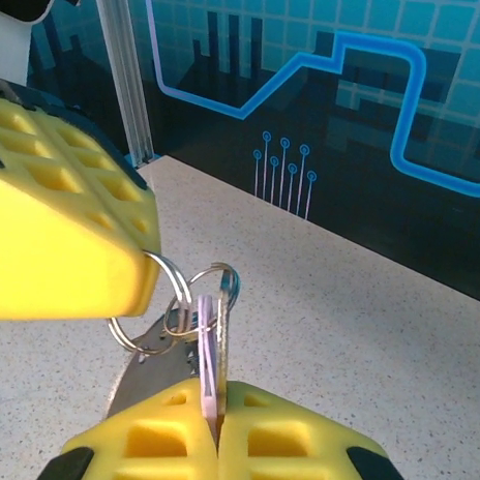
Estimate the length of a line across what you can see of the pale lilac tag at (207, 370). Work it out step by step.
True size ≈ 2.3 cm
Endpoints: (205, 295), (210, 427)
Apparent size = √((210 − 205)² + (427 − 295)²) = 132 px
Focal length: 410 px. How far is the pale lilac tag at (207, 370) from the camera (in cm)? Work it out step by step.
Depth = focal length × true size / apparent size = 410 × 2.3 / 132 = 7.1 cm
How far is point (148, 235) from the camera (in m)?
0.10
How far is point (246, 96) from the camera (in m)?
0.65
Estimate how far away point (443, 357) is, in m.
0.48
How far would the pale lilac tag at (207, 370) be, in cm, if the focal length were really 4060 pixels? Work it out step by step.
Depth = focal length × true size / apparent size = 4060 × 2.3 / 132 = 70.7 cm
